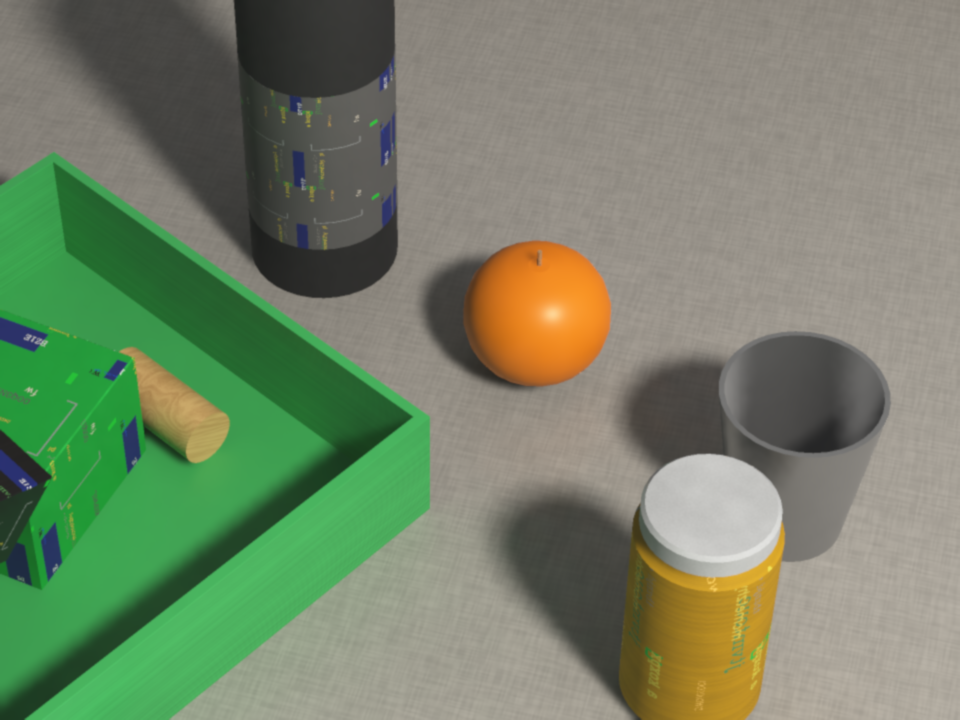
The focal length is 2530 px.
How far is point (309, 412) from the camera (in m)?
1.405
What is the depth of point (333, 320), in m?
1.478
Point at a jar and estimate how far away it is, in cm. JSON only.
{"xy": [700, 590], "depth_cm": 118.7}
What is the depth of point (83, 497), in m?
1.345
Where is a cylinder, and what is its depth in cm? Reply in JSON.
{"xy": [177, 411], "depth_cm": 138.2}
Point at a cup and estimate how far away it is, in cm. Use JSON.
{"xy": [804, 415], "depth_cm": 136.8}
